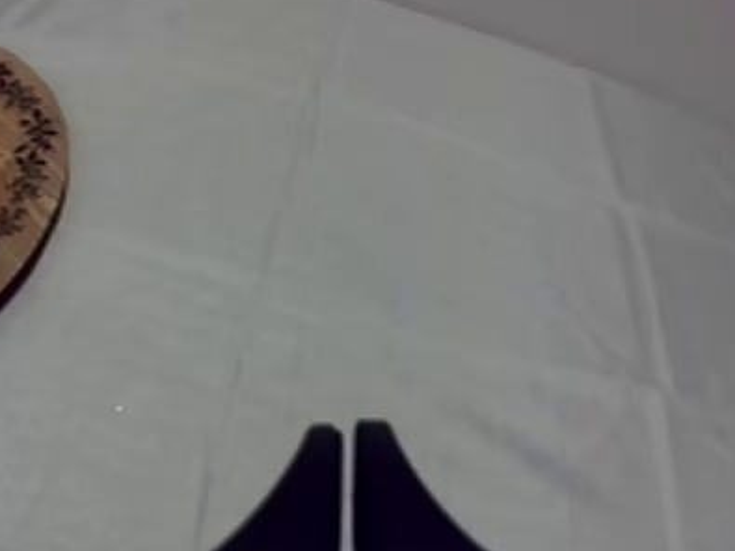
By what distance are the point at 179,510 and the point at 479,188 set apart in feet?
0.906

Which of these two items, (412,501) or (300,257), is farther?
(300,257)

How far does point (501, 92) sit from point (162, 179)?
11.10 inches

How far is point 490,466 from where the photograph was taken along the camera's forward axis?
0.306m

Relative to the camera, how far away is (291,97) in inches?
18.40

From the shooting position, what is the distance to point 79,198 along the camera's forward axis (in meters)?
0.360

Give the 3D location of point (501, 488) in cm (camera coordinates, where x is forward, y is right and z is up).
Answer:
(29.9, 5.8, -9.2)

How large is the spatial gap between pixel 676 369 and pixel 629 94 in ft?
1.022

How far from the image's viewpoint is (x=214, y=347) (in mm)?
315

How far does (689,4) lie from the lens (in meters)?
0.555

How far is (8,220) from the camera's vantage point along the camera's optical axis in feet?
1.066

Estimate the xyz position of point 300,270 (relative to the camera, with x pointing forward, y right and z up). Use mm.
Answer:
(362, -33, 2)

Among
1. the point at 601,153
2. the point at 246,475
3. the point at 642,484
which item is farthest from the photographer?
the point at 601,153

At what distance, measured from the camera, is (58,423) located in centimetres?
26.9

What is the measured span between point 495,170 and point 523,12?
20.6cm

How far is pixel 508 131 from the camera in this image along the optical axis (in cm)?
50.5

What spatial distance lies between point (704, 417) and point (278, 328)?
0.758 ft

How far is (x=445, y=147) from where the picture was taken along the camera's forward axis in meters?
0.471

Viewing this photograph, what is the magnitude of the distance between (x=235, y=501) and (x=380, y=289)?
5.55 inches

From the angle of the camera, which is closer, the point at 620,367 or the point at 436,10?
the point at 620,367

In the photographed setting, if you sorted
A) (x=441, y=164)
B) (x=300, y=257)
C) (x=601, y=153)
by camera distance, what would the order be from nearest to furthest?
1. (x=300, y=257)
2. (x=441, y=164)
3. (x=601, y=153)

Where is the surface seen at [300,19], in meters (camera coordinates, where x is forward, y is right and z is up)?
(0.541, -0.053, 0.200)

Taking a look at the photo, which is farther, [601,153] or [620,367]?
[601,153]
